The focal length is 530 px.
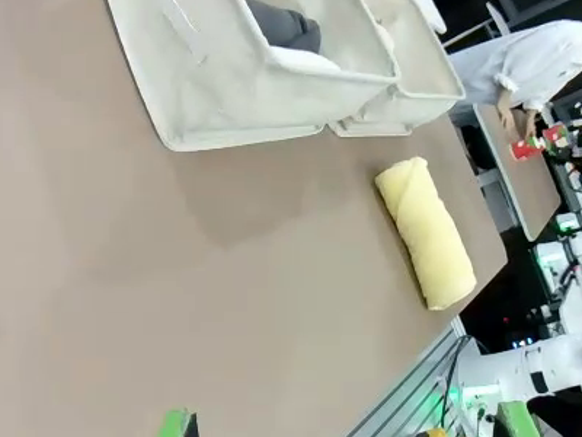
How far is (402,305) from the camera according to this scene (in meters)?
0.678

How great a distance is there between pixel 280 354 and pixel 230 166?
190 millimetres

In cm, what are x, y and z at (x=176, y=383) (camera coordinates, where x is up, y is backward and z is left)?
(-12.2, -37.6, 8.7)

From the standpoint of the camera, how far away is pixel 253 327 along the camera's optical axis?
46.3 centimetres

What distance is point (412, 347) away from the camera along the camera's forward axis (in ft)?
2.163

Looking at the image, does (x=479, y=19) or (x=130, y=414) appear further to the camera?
(x=479, y=19)

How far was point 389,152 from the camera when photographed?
2.749 feet

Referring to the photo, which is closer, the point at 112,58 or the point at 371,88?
the point at 112,58

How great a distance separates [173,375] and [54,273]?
0.383 feet

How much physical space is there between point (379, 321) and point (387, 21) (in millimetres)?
557

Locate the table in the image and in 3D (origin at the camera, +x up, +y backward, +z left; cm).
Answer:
(95, 281), at (-4.3, -36.0, 14.1)

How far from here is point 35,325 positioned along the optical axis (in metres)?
0.311

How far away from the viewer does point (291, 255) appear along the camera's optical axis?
0.543 metres

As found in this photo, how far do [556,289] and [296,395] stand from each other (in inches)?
72.30

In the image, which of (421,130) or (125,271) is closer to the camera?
(125,271)

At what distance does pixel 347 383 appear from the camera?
53.0 cm

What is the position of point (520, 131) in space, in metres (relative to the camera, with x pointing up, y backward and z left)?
(0.420, -2.262, -1.047)

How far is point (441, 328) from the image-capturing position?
29.29 inches
